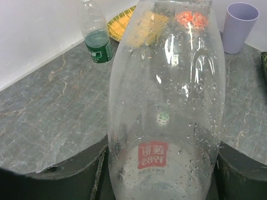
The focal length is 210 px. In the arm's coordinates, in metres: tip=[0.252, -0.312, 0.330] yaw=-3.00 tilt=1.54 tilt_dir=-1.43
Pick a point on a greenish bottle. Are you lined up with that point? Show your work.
Greenish bottle: pixel (93, 27)
Where the gripper would land if lowered vertically: (162, 129)
Offset right in the image: about -0.157 m
Offset up in the image: about 0.351 m
Image right, in the arm's axes = (cos(yaw), sin(yaw)) = (cos(-3.00), sin(-3.00)) = (-0.990, -0.141)
Image up, in the arm's axes = (-sin(yaw), cos(yaw)) = (0.141, -0.990)
Move = offset right * image right + offset up * image up = -0.157 * (-0.990, -0.141) + 0.351 * (0.141, -0.990) = (0.205, -0.325) m
Goal = tip + move = (0.252, -0.312) + (0.205, -0.325) = (0.457, -0.637) m
Distance to move = sqrt(0.205^2 + (-0.325)^2) = 0.384 m
Lined up (within 0.02 m)? 0.384 >= 0.02, so no
